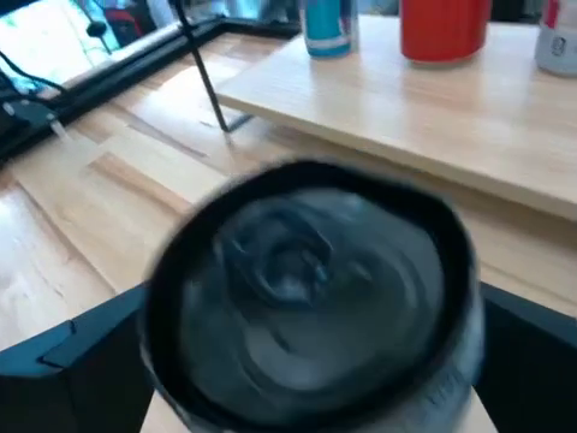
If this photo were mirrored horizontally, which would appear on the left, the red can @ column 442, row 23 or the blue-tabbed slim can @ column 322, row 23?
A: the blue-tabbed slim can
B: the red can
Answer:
B
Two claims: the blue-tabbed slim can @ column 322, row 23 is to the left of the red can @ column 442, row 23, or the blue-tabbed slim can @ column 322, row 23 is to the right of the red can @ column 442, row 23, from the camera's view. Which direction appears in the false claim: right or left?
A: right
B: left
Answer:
A
